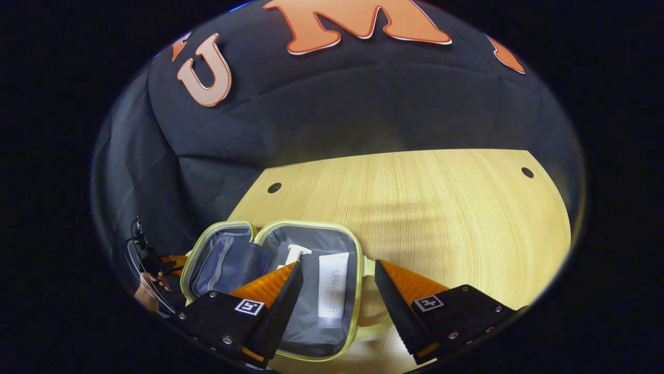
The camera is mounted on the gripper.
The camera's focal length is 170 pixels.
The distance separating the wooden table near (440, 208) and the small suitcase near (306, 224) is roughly 0.281 m.
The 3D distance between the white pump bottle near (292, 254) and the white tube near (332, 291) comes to 0.107 m.
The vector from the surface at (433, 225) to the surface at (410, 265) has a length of 0.103 m.
